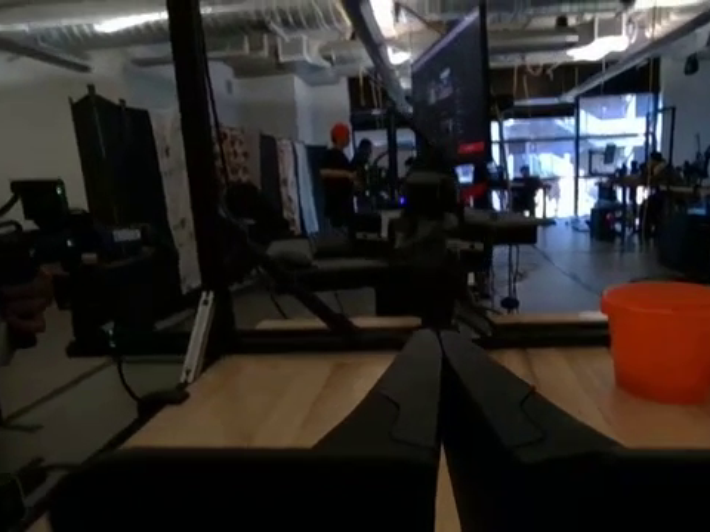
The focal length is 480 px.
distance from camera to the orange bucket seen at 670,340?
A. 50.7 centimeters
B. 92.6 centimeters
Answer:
A.
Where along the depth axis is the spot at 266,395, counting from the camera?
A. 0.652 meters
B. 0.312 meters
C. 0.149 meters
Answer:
A.
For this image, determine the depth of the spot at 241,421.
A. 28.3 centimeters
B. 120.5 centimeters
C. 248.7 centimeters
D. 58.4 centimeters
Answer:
D.
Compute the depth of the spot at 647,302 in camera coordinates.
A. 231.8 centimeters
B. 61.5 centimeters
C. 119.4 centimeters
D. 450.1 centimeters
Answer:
B.
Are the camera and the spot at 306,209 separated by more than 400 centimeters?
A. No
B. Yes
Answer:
B.
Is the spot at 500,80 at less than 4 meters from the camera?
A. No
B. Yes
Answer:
A.
